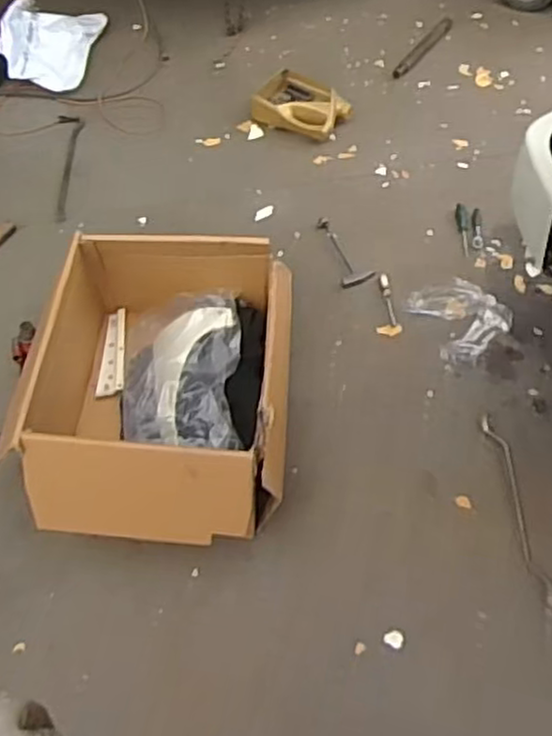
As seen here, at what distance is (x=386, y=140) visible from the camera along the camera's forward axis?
2.22 meters

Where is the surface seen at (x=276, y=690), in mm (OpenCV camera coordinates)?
(-11, 590, 1478)

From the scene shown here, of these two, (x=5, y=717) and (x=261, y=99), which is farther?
(x=261, y=99)

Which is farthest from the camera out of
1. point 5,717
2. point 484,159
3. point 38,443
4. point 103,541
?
point 484,159

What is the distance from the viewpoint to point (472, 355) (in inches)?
71.03

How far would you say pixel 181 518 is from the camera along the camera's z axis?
1.43 m

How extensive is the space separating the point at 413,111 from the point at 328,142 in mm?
336

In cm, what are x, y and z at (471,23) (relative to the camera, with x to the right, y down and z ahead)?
(73.7, -130.3, 255.5)

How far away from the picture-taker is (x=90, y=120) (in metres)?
2.27

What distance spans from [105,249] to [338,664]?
100.2 centimetres

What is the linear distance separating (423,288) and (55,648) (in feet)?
3.85

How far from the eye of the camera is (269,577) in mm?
1546

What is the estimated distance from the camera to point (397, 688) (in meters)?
1.49

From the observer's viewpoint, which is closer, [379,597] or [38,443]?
[38,443]

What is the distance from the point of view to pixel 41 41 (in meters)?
2.38

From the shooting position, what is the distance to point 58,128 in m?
2.25

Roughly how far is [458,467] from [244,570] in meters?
0.52

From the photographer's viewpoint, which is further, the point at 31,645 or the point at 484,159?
the point at 484,159

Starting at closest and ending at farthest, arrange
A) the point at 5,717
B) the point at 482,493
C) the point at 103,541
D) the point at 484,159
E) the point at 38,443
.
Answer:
the point at 5,717
the point at 38,443
the point at 103,541
the point at 482,493
the point at 484,159

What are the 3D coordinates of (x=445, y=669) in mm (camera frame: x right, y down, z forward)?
(304, 543, 1493)

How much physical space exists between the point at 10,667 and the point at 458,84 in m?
2.14

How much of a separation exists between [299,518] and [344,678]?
11.64 inches

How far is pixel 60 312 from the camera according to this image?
1474 mm
